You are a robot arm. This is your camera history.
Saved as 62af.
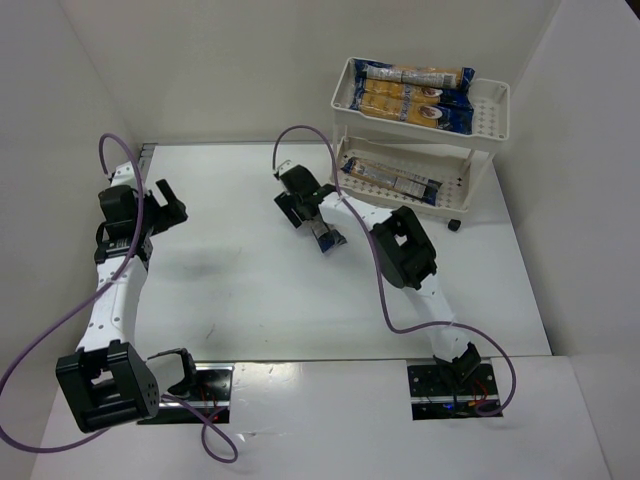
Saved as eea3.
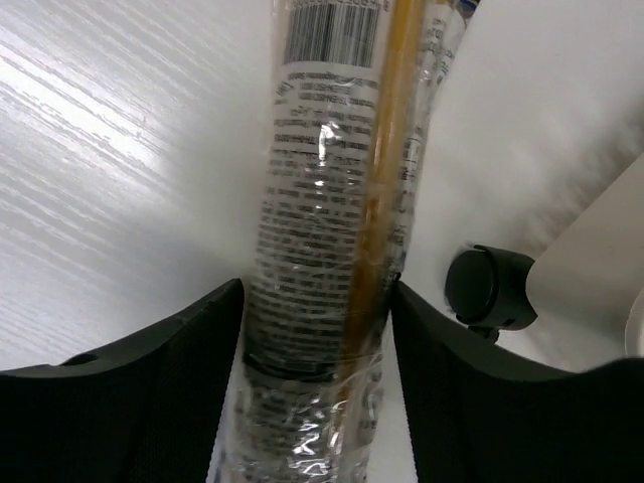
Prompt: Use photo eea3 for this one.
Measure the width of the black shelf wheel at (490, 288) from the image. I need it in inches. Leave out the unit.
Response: 1.3

